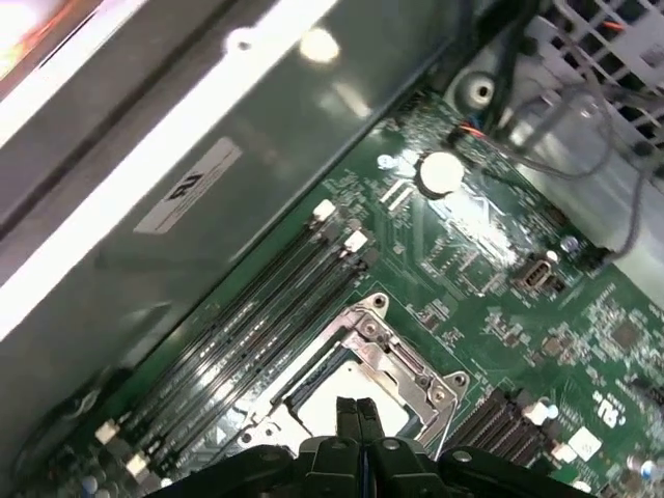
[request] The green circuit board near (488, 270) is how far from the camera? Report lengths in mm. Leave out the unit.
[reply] 204
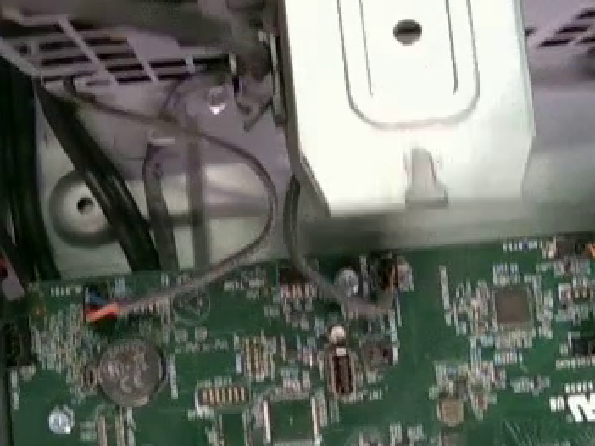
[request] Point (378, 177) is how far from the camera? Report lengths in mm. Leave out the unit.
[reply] 135
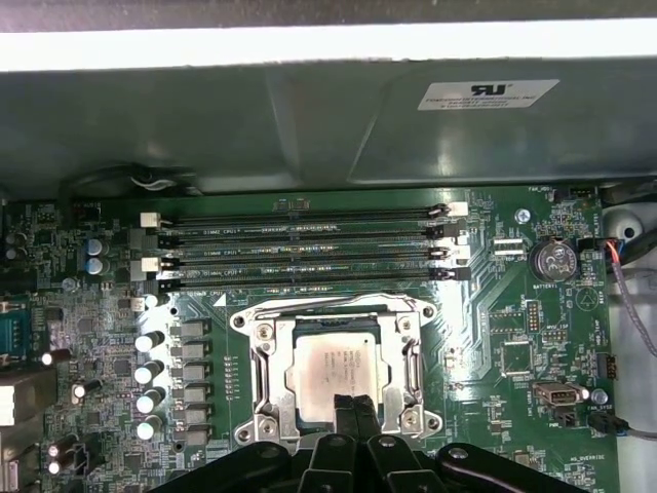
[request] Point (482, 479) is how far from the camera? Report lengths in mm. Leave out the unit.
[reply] 100
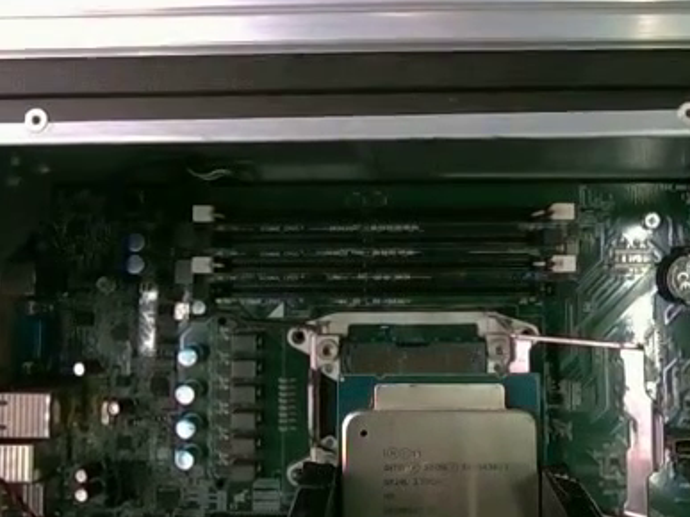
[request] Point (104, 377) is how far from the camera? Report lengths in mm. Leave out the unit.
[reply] 304
